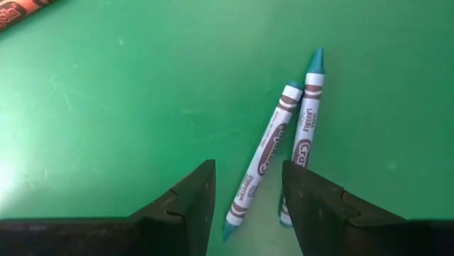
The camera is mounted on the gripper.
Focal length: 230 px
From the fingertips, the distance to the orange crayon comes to 13cm.
